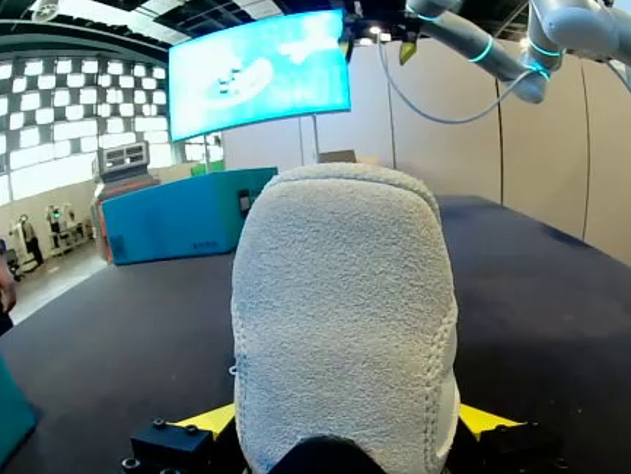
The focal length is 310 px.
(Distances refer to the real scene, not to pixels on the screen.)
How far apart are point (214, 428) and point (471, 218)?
67.0cm

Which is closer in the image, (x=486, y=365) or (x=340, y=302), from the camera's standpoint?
(x=340, y=302)

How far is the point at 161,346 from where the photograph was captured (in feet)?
0.77

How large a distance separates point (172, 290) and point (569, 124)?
2.64 metres

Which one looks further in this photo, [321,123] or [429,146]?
[321,123]

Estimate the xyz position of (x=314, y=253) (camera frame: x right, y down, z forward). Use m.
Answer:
(0.000, 0.004, 0.082)

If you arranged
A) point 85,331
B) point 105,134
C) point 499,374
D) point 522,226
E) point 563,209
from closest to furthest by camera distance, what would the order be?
point 499,374 → point 85,331 → point 522,226 → point 563,209 → point 105,134

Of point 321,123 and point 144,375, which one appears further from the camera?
point 321,123

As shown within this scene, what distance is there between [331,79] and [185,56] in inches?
35.49

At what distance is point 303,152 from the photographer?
2582 millimetres

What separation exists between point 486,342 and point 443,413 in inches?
5.76

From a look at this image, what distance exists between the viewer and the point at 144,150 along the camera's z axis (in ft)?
9.66

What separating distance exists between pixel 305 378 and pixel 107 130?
723.6 cm

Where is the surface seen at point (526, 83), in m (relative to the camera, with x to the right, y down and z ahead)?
(0.539, -0.446, 0.613)

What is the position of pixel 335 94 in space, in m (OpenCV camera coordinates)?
(0.089, -0.761, 1.510)

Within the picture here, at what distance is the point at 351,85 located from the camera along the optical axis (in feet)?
7.25

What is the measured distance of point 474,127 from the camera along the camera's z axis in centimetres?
195.1

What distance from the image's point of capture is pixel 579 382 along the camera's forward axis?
12.2 cm

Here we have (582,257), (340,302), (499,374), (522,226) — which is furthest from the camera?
(522,226)

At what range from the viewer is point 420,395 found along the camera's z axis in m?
0.07

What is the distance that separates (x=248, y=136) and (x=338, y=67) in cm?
141.5

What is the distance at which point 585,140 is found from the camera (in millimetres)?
1634

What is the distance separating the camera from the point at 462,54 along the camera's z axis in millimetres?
617
